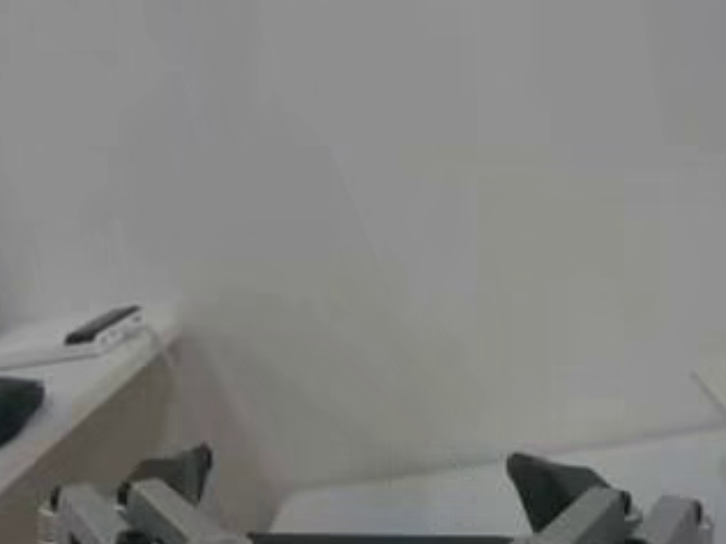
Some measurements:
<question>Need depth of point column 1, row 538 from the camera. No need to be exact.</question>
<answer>About 34 inches.</answer>
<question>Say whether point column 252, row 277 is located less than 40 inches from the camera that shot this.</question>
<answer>Yes.</answer>
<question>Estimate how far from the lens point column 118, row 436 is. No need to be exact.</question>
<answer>About 31 inches.</answer>
